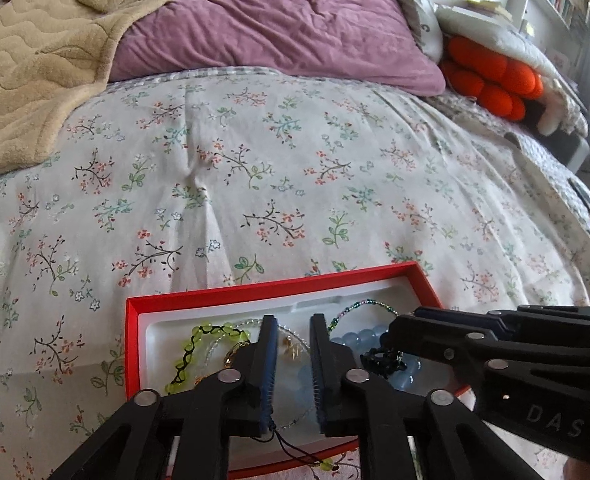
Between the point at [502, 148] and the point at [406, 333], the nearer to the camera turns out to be the point at [406, 333].
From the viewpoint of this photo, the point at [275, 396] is 0.12 m away.
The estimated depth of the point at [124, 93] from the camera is 0.30 m.
